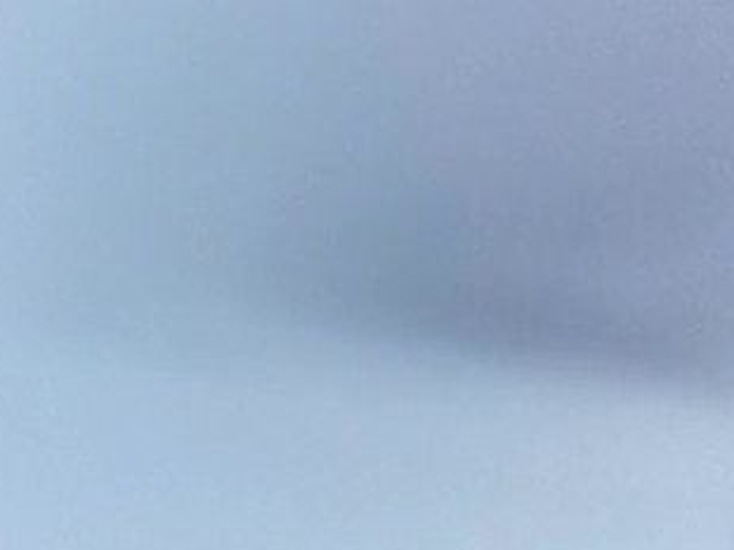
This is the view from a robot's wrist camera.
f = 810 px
Query: If I'm looking through this camera, how far away is the surface at (454, 251) (centimetres)? Format: JSON
Result: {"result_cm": 17.2}
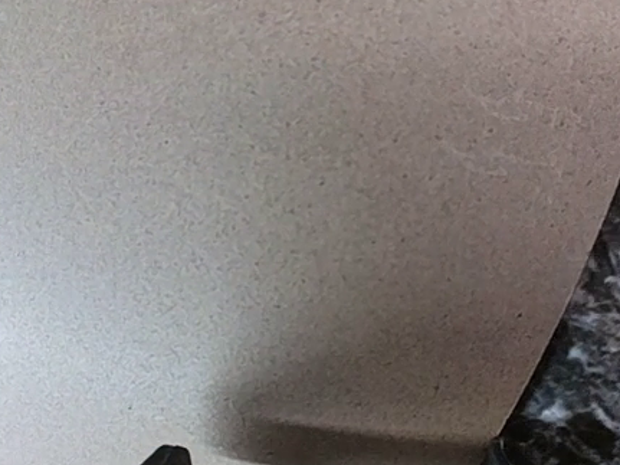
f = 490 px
Query: If I'm looking through this camera, how far away is the surface at (59, 396) (centimetres)? Format: JSON
Result: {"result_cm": 11.8}
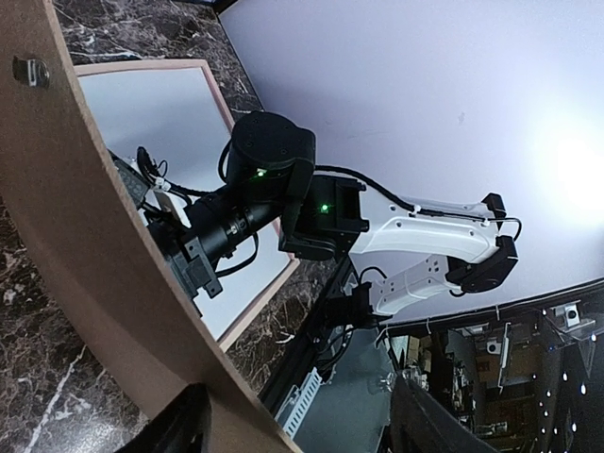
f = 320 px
Query: If I'm looking through this camera, how far away is the surface at (391, 58) (centimetres)? Format: JSON
Result: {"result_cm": 61.2}
